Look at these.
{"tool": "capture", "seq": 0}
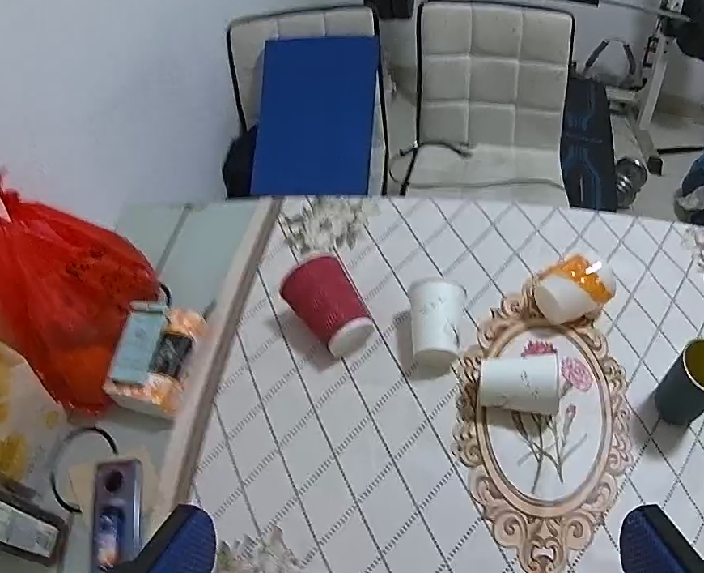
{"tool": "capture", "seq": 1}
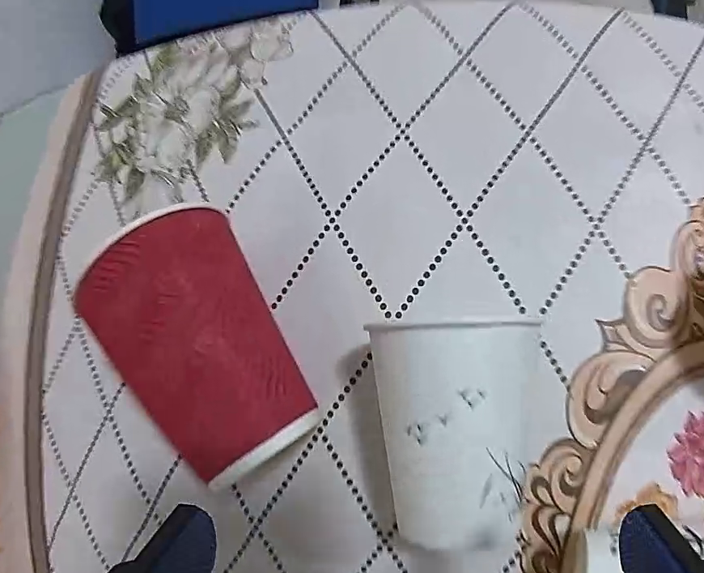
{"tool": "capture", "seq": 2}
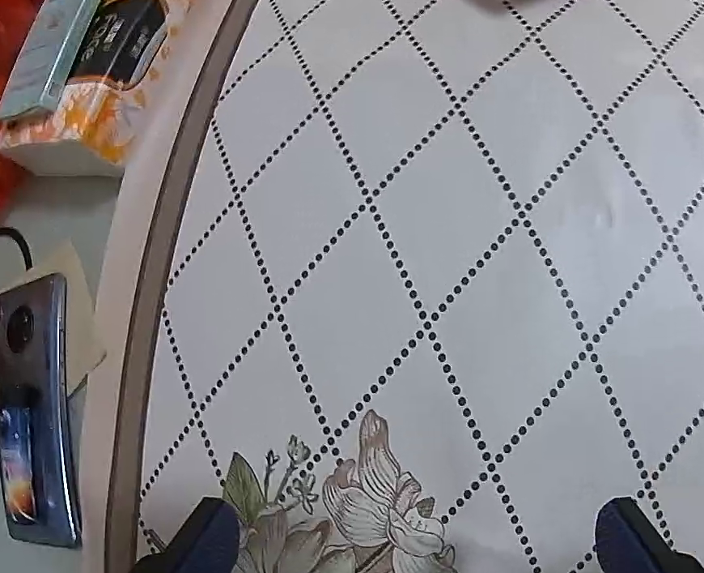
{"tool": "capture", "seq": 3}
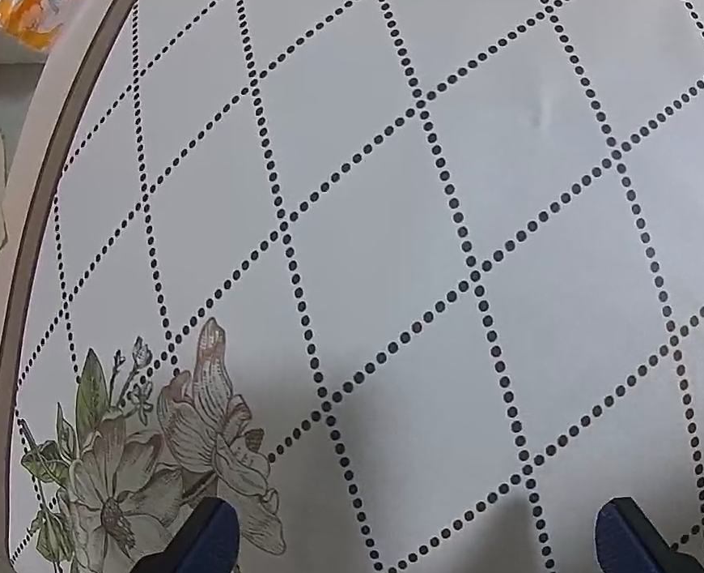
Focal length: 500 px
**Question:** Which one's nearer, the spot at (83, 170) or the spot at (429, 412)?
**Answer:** The spot at (429, 412).

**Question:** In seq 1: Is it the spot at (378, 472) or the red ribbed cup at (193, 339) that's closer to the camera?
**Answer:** The red ribbed cup at (193, 339).

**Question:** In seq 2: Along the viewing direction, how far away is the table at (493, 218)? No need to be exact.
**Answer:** 8 in.

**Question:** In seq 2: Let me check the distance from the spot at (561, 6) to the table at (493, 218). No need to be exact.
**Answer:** 6 in.

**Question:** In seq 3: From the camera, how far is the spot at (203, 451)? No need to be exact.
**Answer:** 7 in.

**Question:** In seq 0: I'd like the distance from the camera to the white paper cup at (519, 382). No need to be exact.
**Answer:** 20 in.

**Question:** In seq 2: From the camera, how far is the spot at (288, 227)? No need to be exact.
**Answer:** 9 in.

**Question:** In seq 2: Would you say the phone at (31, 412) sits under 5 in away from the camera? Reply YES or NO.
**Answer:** NO.

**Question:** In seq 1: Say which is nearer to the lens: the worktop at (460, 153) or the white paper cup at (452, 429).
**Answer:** The white paper cup.

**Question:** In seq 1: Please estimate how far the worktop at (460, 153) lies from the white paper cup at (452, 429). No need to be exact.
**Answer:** 6 in.

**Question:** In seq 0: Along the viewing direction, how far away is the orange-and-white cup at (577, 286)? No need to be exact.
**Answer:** 23 in.

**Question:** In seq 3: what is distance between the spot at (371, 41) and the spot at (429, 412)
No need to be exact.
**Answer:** 5 in.

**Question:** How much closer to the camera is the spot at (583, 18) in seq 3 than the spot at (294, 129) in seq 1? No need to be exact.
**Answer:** 6 in.

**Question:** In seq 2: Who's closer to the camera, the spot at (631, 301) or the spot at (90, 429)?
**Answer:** The spot at (631, 301).

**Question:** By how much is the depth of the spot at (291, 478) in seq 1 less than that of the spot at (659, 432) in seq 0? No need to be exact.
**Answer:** 10 in.

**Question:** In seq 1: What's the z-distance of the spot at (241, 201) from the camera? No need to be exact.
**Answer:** 11 in.

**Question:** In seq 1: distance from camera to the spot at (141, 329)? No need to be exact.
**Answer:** 8 in.

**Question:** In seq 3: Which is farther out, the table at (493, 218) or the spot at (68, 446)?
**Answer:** The spot at (68, 446).

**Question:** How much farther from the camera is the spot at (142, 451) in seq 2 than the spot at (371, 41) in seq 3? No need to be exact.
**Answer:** 2 in.

